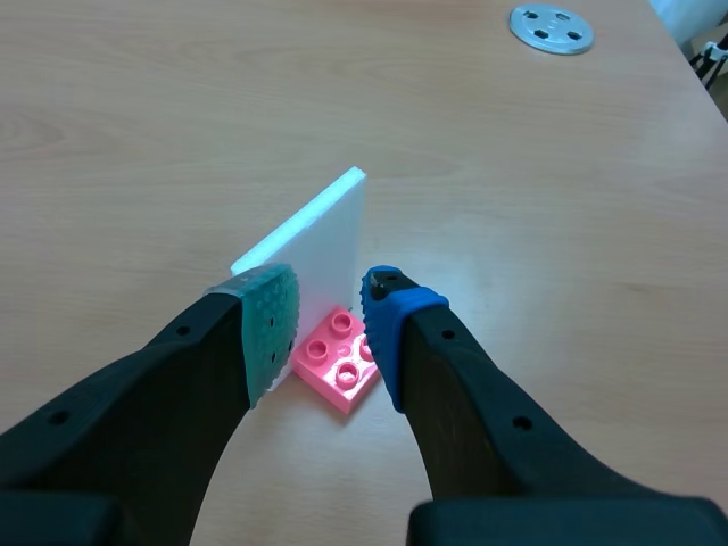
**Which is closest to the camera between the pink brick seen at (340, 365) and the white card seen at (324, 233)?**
the white card

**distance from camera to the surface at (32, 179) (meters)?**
~0.25 m

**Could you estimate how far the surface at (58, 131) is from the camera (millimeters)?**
~266 mm

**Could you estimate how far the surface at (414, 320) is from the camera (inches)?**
~3 in

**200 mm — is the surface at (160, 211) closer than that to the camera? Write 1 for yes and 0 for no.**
0

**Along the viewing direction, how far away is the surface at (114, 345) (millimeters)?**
~200 mm

